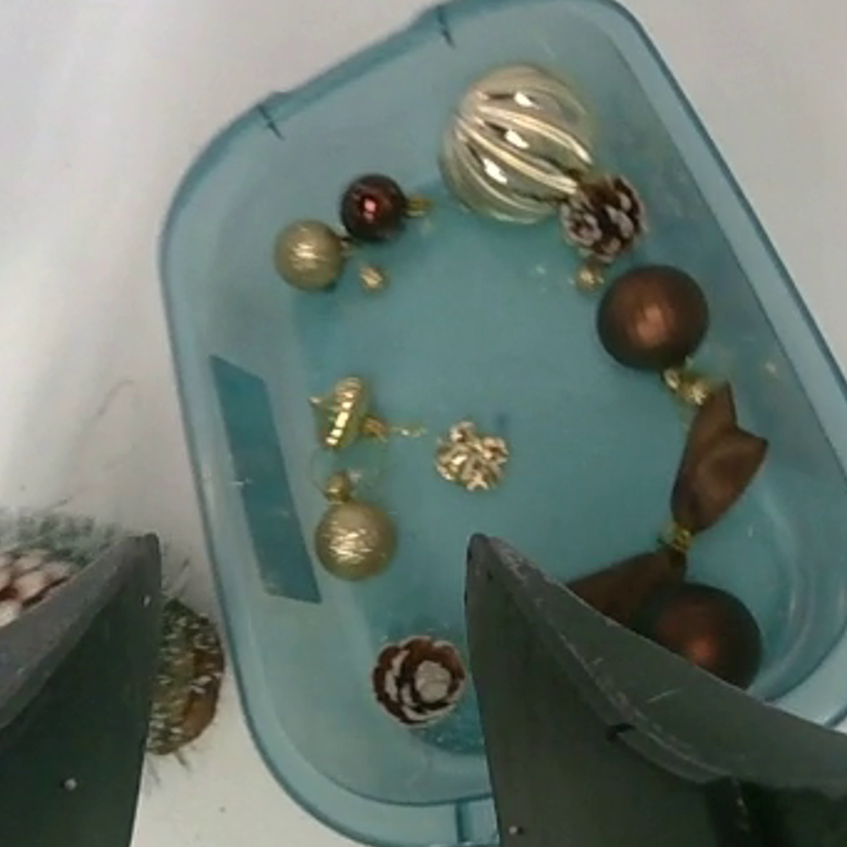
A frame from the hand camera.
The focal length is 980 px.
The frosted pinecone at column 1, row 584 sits 27.9 centimetres from the camera.
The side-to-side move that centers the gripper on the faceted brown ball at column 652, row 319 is 14.4 centimetres right.
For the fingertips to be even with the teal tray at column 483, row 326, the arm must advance 27.6 centimetres.
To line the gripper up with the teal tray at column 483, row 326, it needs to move 8.4 centimetres right.
